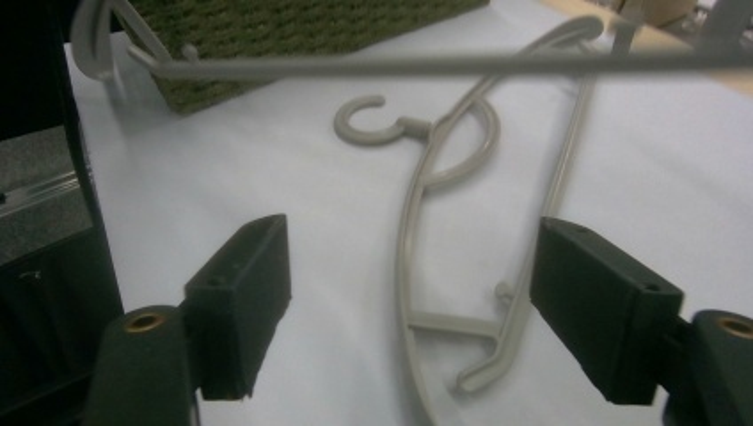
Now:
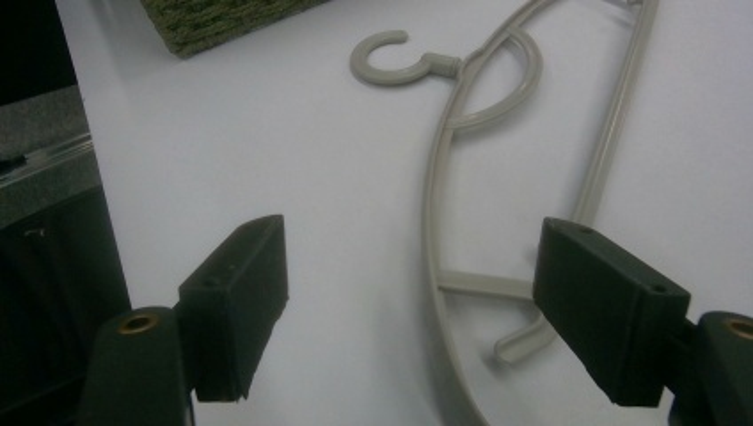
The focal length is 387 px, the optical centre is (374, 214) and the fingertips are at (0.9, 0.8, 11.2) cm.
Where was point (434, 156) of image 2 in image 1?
[407, 207]
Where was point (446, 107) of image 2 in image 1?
[418, 165]
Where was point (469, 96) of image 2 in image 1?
[438, 155]
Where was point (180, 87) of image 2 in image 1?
[179, 143]
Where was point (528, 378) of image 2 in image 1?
[486, 406]
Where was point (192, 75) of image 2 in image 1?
[190, 131]
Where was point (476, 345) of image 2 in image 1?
[442, 376]
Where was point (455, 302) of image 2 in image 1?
[424, 339]
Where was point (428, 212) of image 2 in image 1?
[401, 259]
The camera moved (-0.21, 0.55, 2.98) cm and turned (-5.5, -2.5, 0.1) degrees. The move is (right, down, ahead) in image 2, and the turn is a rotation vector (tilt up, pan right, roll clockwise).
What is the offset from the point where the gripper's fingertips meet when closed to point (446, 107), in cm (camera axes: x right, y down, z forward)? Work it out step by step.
Same point in image 1: (418, 165)
Lens distortion: small
Without the rotation = (418, 165) rotated by (5.5, 2.5, -0.1) degrees = (436, 126)
Shift in y = 126 - 107 = 19 px
Pixels from centre = 126 - 214 = -88 px
Depth = (focal length * move down - pixels from centre * move ahead) / shift = (387 * 0.55 - (-88) * 2.98) / 19 = (212.85 - (-262.24)) / 19 = 475.09 / 19 = 25.0 cm
Right of the camera = (x - centre x) * depth / focal length = (446 - 374) * 25.0 / 387 = 4.7 cm
Down from the camera = (y - centre y) * depth / focal length = (107 - 214) * 25.0 / 387 = -6.9 cm
From the fingertips = (right, down, depth) - fingertips = (4.7, -6.9, 25.0) - (0.9, 0.8, 11.2) = (3.8, -7.7, 13.8) cm
Between the fingers? no
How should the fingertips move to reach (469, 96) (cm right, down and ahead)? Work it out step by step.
Same point in image 1: (438, 155)
Lens distortion: small
Without the rotation = (438, 155) rotated by (5.5, 2.5, -0.1) degrees = (457, 116)
Shift in y = 116 - 96 = 20 px
Pixels from centre = 116 - 214 = -98 px
Depth = (focal length * move down - pixels from centre * move ahead) / shift = (387 * 0.55 - (-98) * 2.98) / 20 = (212.85 - (-292.04)) / 20 = 504.89 / 20 = 25.2 cm
Right of the camera = (x - centre x) * depth / focal length = (469 - 374) * 25.2 / 387 = 6.2 cm
Down from the camera = (y - centre y) * depth / focal length = (96 - 214) * 25.2 / 387 = -7.7 cm
From the fingertips = (right, down, depth) - fingertips = (6.2, -7.7, 25.2) - (0.9, 0.8, 11.2) = (5.3, -8.5, 14.0) cm
Between the fingers? no
